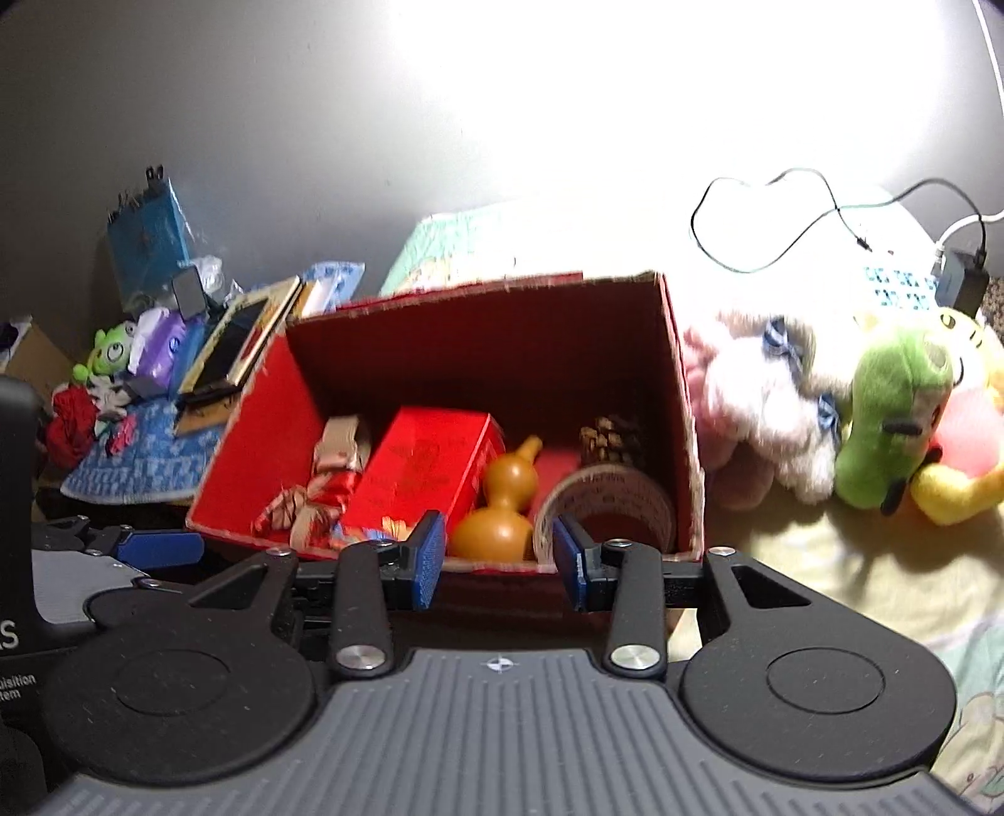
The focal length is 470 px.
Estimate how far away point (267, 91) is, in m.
0.545
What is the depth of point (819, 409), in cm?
30.1
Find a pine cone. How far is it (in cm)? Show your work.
Location: (609, 440)
Opposite edges: (580, 439), (641, 443)
Apparent size = √((641 - 580)² + (443 - 439)²) = 61 px
Physical size ≈ 4.6 cm
Distance from the camera = focal length · physical size / apparent size = 470 · 4.6 / 61 = 35.4 cm
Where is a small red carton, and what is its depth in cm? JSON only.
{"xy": [427, 471], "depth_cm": 34.6}
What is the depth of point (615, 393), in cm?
39.3
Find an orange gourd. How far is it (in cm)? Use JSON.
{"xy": [502, 509], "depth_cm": 32.2}
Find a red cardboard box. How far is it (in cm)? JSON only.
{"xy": [264, 434], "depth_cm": 33.7}
